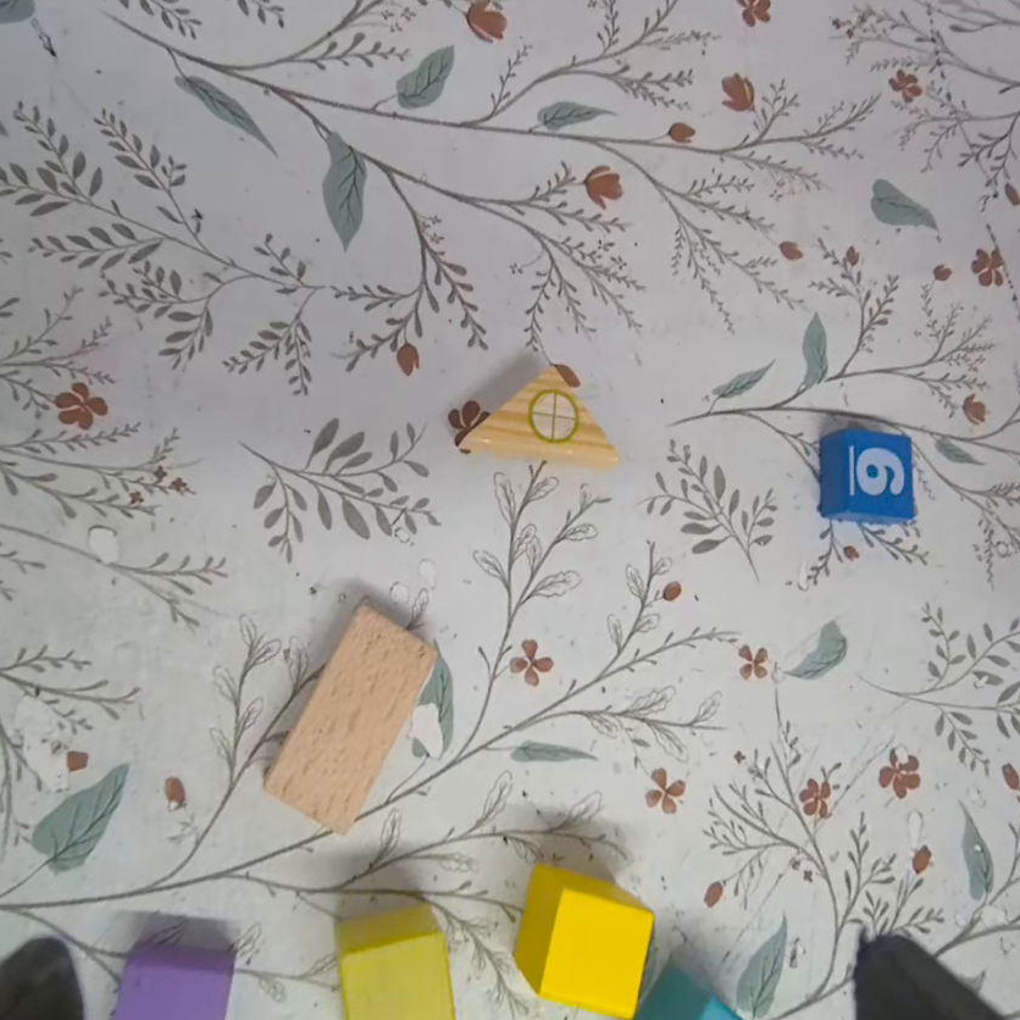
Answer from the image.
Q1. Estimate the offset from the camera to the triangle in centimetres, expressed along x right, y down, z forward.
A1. (2.0, -3.1, 28.2)

